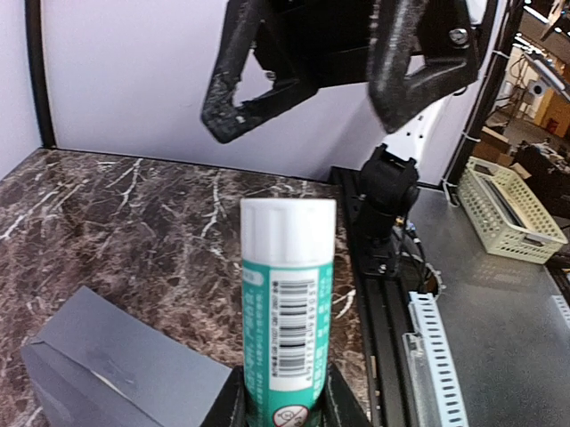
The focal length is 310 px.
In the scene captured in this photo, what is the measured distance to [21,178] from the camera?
47.7 centimetres

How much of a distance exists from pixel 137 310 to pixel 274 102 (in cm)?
30.5

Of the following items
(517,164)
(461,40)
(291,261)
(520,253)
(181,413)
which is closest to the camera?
(291,261)

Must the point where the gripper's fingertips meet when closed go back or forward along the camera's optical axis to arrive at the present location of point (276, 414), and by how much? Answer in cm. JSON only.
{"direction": "back", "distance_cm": 2.5}

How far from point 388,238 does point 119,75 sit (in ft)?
2.069

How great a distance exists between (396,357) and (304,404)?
323mm

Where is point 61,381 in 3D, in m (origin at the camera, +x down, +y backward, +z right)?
(0.176, -0.233, -0.228)

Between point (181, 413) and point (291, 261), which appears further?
point (181, 413)

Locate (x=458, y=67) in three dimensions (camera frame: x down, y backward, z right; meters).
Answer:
(-0.055, -0.090, 0.067)

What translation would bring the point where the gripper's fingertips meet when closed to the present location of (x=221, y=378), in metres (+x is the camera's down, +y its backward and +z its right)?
(0.115, -0.188, -0.060)

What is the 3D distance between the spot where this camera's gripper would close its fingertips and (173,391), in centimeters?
23.2

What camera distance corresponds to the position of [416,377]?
30.2cm

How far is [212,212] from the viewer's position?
0.489 meters

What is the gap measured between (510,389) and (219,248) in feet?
1.530

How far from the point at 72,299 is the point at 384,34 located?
405 mm

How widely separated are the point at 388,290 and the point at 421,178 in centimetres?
38.5

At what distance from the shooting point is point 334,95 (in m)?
0.572

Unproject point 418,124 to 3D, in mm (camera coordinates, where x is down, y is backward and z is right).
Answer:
(-125, -378, 193)

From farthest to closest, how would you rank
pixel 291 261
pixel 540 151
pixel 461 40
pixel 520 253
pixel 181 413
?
1. pixel 540 151
2. pixel 520 253
3. pixel 181 413
4. pixel 461 40
5. pixel 291 261

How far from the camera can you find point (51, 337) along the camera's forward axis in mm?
266

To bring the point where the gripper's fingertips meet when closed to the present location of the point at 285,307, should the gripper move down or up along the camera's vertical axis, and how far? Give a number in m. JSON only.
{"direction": "up", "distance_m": 0.034}

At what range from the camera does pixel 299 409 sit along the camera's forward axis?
68 millimetres

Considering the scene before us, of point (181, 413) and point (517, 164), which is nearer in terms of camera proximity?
point (181, 413)

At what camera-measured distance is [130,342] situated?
29.1 cm

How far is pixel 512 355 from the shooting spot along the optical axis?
0.327 meters

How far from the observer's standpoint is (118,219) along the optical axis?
17.36 inches

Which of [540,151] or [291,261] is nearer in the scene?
[291,261]
